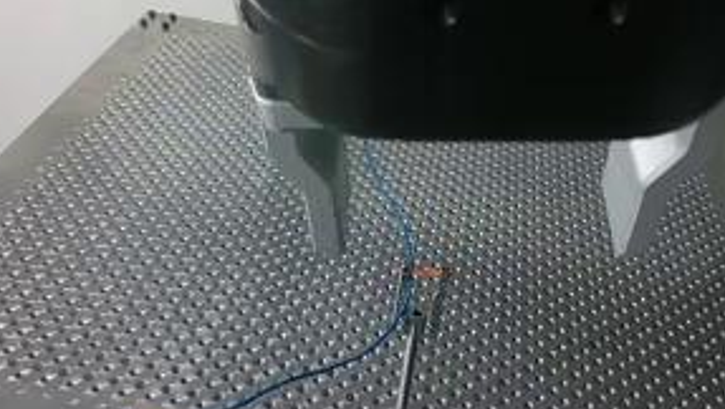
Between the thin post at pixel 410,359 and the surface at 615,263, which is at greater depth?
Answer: the surface at 615,263
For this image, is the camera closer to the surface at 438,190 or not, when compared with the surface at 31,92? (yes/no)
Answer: yes
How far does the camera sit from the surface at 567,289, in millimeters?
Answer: 724 mm
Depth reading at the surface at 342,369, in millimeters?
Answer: 629 mm
